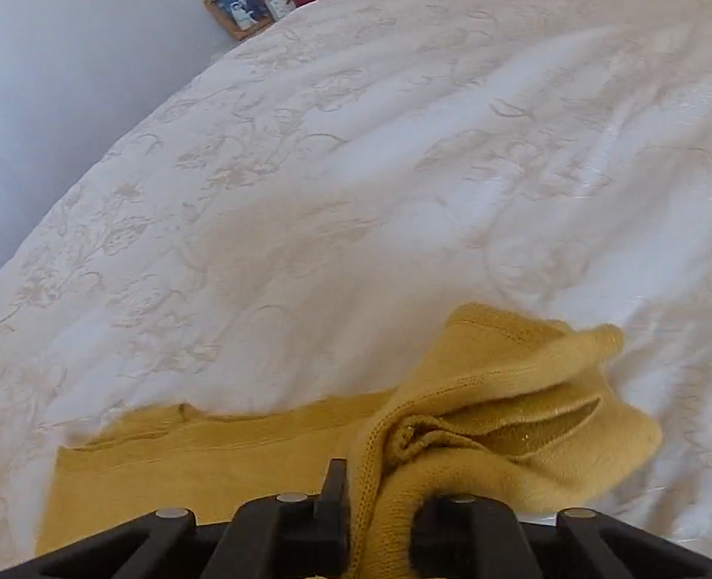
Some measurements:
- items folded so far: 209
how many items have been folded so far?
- 209 items have been folded so far.
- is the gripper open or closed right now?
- it's closed, pinching down on something.
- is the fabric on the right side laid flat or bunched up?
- bunched up and folded over
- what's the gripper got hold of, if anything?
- it's holding a mustard yellow knit garment.
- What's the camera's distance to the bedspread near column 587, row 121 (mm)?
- 340 millimetres.
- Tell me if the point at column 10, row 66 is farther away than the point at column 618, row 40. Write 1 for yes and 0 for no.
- 1
